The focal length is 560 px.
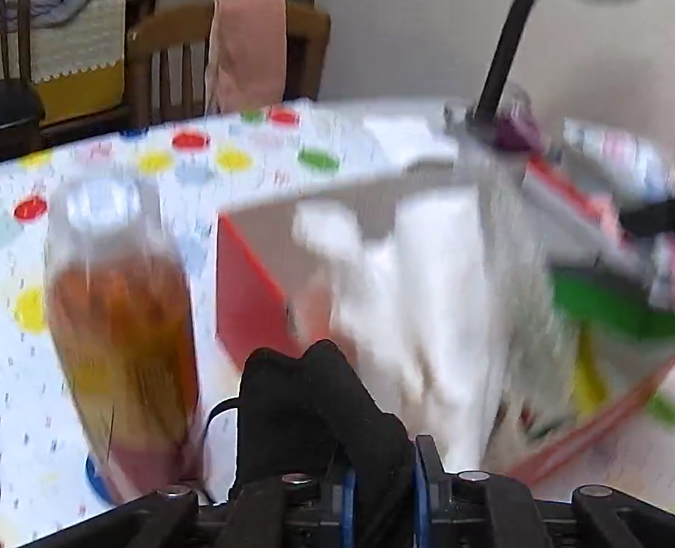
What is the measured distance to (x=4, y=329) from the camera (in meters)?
0.354

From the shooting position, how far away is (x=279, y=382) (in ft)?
0.534

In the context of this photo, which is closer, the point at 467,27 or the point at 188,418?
the point at 188,418

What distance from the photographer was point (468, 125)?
64.6 centimetres

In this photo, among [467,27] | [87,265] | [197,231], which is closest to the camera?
[87,265]

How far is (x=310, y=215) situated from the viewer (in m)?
0.268

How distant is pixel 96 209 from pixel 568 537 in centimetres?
17.4

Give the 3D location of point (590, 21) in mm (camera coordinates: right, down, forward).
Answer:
(335, -352, 652)

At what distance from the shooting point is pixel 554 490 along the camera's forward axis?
1.047ft

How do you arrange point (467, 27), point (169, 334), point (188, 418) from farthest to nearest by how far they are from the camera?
point (467, 27), point (188, 418), point (169, 334)

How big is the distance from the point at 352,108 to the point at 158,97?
524mm

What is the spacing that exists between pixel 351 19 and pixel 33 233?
31.73 inches

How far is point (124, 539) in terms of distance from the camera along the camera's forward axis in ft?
0.254

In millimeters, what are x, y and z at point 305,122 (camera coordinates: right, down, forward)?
(-40, -180, 651)

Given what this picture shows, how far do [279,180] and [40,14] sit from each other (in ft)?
4.640

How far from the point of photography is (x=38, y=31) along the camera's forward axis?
56.35 inches

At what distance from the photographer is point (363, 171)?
0.581 meters

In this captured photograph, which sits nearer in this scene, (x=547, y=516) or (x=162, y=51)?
(x=547, y=516)

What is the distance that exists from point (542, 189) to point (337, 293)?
264mm

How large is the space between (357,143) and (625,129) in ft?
1.197

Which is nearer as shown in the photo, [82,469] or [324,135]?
[82,469]

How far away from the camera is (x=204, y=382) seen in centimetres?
35.1

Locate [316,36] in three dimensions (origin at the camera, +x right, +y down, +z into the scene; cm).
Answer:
(-4.9, -48.6, 107.6)
